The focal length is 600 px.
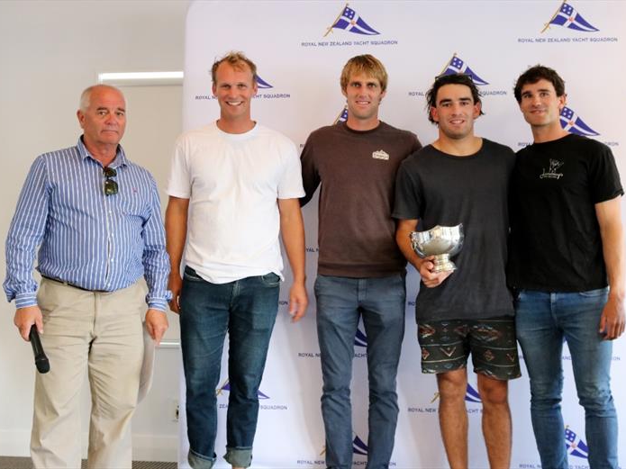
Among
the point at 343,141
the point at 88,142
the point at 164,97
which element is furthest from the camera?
the point at 164,97

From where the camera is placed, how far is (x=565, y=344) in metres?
2.91

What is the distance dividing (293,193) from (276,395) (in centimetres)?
103

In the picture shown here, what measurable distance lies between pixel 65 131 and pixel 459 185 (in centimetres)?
221

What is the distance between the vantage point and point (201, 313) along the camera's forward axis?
2.51 meters

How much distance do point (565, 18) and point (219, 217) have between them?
191cm

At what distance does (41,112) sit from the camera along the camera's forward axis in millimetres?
3365

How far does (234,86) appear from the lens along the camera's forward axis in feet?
8.32

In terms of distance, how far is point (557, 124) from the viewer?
2466mm

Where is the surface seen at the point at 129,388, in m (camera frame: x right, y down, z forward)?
(-0.68, 0.57, 2.24)

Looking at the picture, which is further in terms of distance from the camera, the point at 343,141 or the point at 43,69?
the point at 43,69

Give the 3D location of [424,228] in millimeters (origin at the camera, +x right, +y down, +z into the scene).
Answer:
(461, -26, 2505)

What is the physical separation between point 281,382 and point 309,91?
1446 mm

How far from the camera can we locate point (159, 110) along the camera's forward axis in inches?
132

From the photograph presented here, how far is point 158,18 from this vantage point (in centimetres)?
333

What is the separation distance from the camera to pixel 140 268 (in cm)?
233

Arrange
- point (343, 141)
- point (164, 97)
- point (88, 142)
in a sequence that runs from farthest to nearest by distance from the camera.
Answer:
1. point (164, 97)
2. point (343, 141)
3. point (88, 142)

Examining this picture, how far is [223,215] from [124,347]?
0.66 meters

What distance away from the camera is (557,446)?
2454mm

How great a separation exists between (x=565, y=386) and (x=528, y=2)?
1.85 metres

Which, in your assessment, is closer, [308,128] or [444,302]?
[444,302]

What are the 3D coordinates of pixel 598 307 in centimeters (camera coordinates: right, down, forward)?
(109, 28, 233)

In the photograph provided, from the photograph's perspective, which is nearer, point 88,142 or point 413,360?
point 88,142
